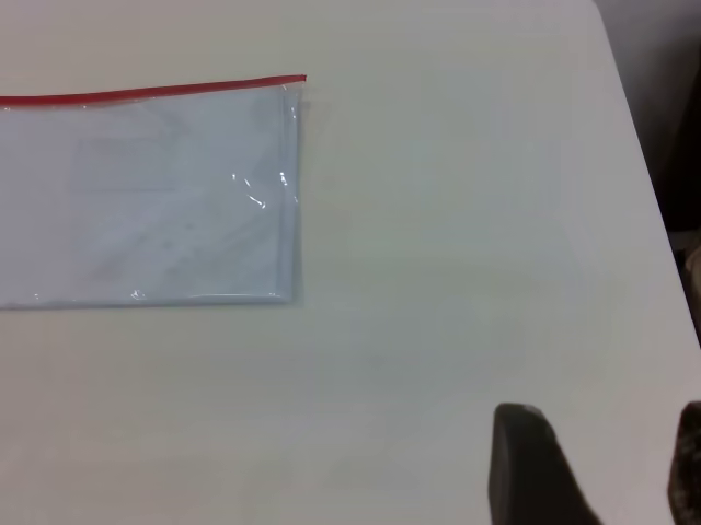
In this picture, how far from the camera is the spot at pixel (324, 187)? A rough figure will do. Write numbers in words.
Answer: fifty-nine centimetres
How much distance lies between the spot at pixel (255, 292) and the spot at pixel (324, 187), point to point? A rough figure will do. Write numbers in words.
Answer: twelve centimetres
How far back from the lens is the spot at pixel (618, 440)? A rough figure will do. Write numbers in words.
Answer: forty-eight centimetres
From the camera, how far is the spot at pixel (255, 292)? A rough figure will do. Write numbers in words.
Answer: fifty-three centimetres
Which has the lower depth value, the spot at pixel (61, 452) or the spot at pixel (618, 289)?
Answer: the spot at pixel (61, 452)
